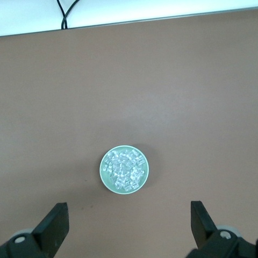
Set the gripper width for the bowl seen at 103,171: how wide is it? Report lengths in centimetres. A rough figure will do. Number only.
14
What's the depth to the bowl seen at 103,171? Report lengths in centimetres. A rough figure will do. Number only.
58
